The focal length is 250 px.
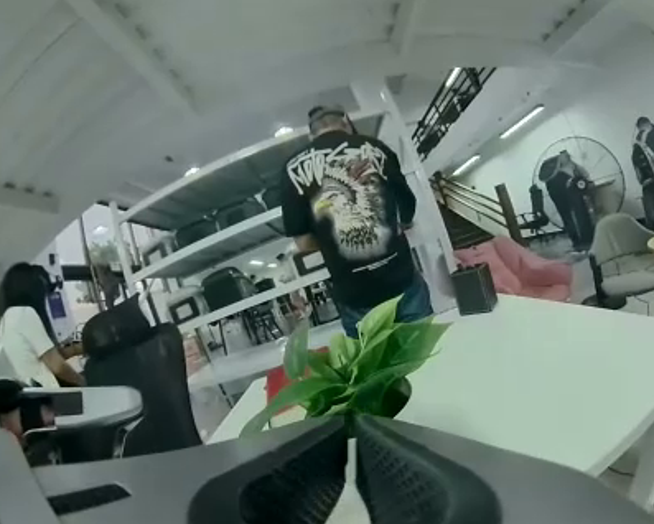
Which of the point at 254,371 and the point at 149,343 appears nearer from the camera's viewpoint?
the point at 149,343

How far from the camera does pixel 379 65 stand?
2.121 meters

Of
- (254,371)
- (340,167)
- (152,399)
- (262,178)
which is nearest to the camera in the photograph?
(152,399)

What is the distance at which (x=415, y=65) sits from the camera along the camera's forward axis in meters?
2.128

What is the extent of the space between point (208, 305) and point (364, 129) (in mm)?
1630

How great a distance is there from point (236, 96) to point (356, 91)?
1124 millimetres

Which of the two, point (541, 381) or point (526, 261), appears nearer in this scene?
point (541, 381)

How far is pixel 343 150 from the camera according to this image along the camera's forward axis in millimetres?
1008

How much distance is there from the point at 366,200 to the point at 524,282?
1475 millimetres

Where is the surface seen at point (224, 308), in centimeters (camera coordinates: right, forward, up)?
(-63.4, 147.5, -28.0)

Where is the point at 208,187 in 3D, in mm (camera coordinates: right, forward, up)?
(-831, 1670, 535)

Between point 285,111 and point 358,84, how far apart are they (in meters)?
0.791

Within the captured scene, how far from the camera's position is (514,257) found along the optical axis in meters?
1.651

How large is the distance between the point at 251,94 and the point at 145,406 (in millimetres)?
2558

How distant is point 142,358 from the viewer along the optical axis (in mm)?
746

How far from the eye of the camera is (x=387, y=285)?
3.344ft

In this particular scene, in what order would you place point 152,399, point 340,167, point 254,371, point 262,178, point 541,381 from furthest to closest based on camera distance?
point 262,178
point 254,371
point 340,167
point 152,399
point 541,381

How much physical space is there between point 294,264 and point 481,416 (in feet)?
4.610

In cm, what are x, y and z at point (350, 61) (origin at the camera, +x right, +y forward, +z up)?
(18.4, 206.3, 190.6)

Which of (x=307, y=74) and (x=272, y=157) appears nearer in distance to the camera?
(x=272, y=157)

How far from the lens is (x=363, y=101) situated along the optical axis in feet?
6.994

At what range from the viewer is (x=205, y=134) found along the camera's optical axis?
241.1 centimetres

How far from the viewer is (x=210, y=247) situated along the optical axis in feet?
4.987
